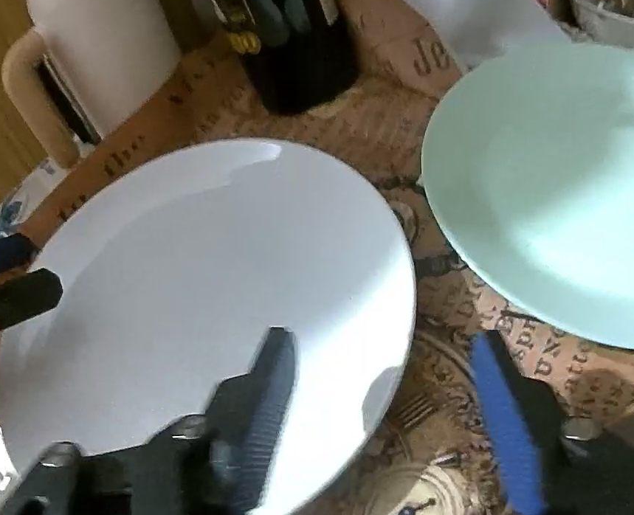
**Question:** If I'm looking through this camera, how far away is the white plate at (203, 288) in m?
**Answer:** 0.202 m

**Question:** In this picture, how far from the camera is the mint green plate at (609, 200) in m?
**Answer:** 0.171 m

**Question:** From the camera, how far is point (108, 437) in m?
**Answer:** 0.168 m

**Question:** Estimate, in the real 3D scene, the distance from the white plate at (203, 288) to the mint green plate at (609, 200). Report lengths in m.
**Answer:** 0.187 m

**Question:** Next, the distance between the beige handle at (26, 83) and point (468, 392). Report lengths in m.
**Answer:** 0.288 m

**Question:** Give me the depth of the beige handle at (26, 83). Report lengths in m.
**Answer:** 0.225 m

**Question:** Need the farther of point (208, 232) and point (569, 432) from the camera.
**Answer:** Point (208, 232)

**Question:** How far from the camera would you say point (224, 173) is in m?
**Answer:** 0.233 m

